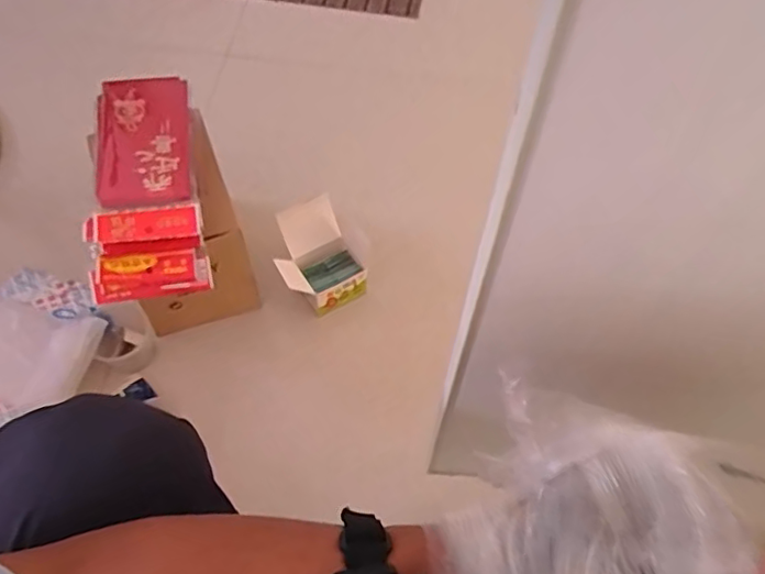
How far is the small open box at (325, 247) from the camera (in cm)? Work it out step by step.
Opposite edges: (289, 208), (340, 306)
True span ≈ 13.3 cm
Span in the image = √((340 − 289)² + (306 − 208)²) = 110 px
Focal length ≈ 630 px
Depth = focal length × true span / span in the image = 630 × 13.3 / 110 = 76.2 cm
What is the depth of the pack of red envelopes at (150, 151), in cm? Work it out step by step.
Opposite edges: (143, 78), (143, 208)
True span ≈ 13.5 cm
Span in the image = 208 − 78 = 130 px
Depth = focal length × true span / span in the image = 630 × 13.5 / 130 = 65.4 cm
